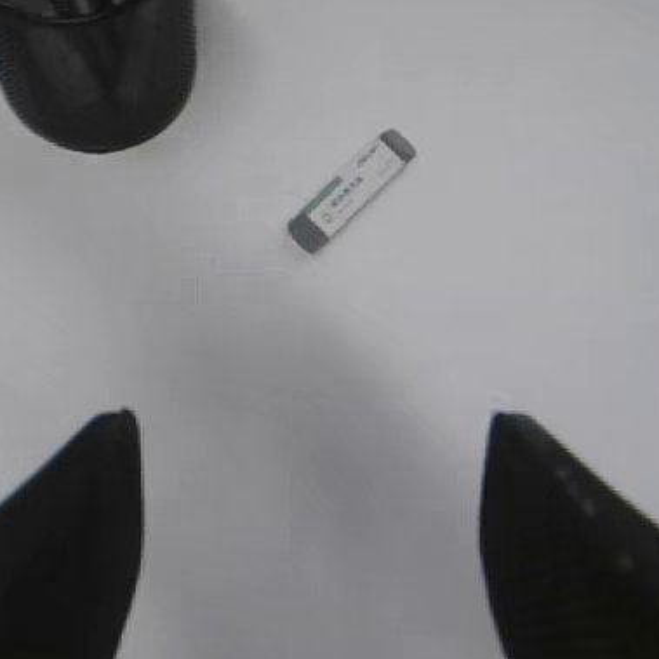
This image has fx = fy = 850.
### How far ahead along the tool axis is the eraser at (374, 167) from the TCP? Use cm. Tell me briefly.
20.8 cm in the pointing direction.

### Would the gripper have to move left or right to meet the eraser at (374, 167)? Tell me briefly.
Hmm, right.

